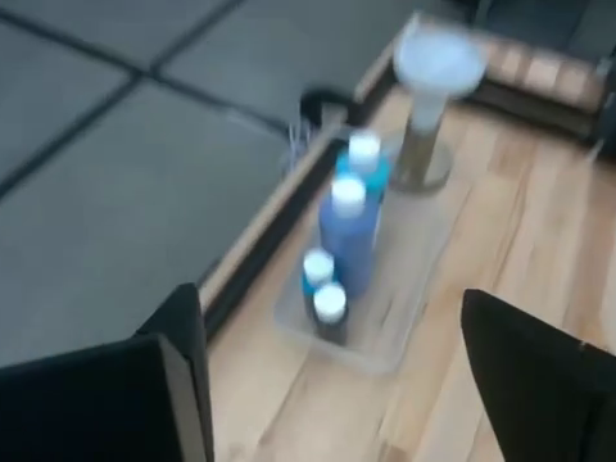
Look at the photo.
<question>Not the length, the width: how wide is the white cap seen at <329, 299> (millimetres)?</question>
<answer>Just about 27 millimetres.</answer>
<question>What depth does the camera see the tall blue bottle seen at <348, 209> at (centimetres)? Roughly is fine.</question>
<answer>It's roughly 34 centimetres from the lens.</answer>
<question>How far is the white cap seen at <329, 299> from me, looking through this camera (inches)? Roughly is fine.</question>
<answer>Depth: 14 inches.</answer>
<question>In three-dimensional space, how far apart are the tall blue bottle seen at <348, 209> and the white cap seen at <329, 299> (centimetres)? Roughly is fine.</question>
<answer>About 8 centimetres, straight-line.</answer>
